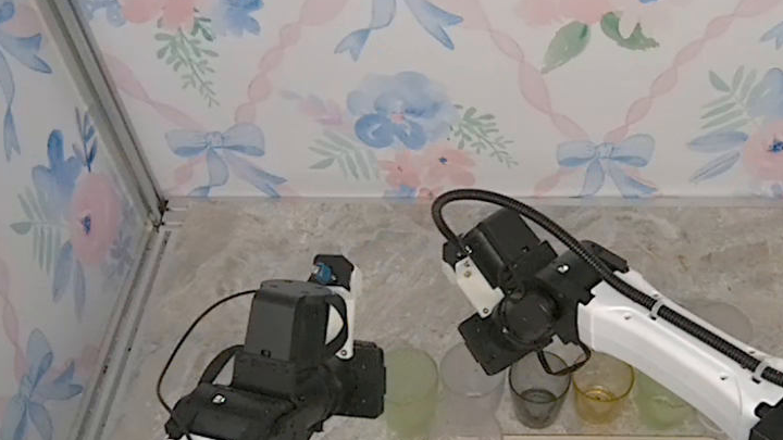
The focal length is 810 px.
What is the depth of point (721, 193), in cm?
128.3
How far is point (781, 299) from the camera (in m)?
1.141
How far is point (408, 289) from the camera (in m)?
1.144
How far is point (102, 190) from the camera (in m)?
1.160
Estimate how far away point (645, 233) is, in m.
1.221
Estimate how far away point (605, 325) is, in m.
0.669
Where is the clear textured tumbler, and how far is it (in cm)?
(471, 435), 95.6 cm
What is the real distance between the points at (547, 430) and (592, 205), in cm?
40.7
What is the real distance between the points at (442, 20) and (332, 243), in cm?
36.2
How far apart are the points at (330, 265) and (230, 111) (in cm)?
53.4
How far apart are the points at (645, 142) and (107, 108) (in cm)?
76.2
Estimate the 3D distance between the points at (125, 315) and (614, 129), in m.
0.761
